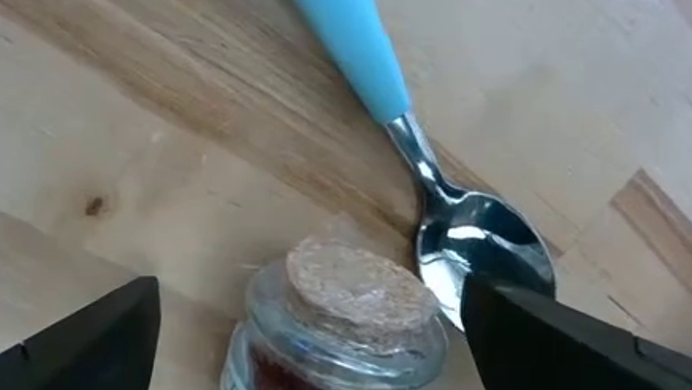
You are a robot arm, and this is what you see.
<question>The spoon - right of the hand or not?</question>
<answer>yes</answer>
<question>how much distance between gripper fingers and the jar
Measure in cm.</question>
<answer>2.1 cm</answer>
<question>Along the approach direction, how far must the gripper still advance to reach the spoon? Measure in cm.</question>
<answer>2.0 cm</answer>
<question>I'd like to know the vertical offset, gripper frame, from my fingers' line to the spoon. Measure in cm.</question>
<answer>up 0.7 cm</answer>
